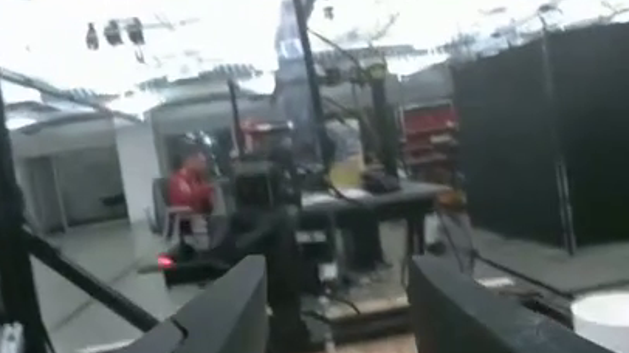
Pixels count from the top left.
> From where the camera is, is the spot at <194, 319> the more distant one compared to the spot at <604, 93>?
No
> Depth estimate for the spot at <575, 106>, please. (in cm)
Estimated at 386 cm.
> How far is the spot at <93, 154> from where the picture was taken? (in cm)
Somewhere near 484 cm.
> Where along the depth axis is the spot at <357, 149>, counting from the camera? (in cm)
Its depth is about 153 cm.
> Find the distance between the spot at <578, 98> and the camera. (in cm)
386 cm or so.
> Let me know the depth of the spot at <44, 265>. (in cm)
I'd say 73 cm.
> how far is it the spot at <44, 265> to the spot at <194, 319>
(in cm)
About 77 cm apart.
